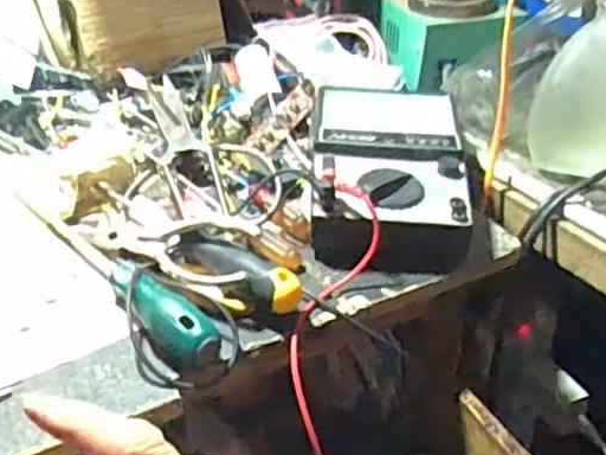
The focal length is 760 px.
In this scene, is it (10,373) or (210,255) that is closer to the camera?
(10,373)

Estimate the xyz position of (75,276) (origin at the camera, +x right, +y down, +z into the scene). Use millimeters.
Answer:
(-156, 34, 512)

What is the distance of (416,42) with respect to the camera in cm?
69.4

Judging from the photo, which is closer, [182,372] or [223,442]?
[182,372]

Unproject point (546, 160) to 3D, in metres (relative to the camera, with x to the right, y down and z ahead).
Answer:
(0.184, -0.052, 0.598)

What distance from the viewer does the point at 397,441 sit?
23.02 inches

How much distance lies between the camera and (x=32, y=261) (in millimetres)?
527

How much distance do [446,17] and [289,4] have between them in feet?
0.513

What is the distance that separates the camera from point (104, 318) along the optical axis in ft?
1.543

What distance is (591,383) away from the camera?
770mm

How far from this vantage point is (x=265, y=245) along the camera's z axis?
1.723ft

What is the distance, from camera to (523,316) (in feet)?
2.061

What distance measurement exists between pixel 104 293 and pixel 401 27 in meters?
0.392

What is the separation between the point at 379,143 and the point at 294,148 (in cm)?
9.2

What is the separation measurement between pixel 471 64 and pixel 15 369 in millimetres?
460

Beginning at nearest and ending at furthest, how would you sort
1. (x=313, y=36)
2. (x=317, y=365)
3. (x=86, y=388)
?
1. (x=86, y=388)
2. (x=317, y=365)
3. (x=313, y=36)

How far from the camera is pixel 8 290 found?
49.5cm

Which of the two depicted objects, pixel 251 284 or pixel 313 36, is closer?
pixel 251 284

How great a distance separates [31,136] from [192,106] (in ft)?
0.470

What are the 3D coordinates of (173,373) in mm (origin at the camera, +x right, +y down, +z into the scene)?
(-75, 84, 438)

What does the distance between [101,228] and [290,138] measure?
0.181m

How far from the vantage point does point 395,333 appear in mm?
584

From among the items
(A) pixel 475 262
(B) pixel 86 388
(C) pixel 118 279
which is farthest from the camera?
(A) pixel 475 262
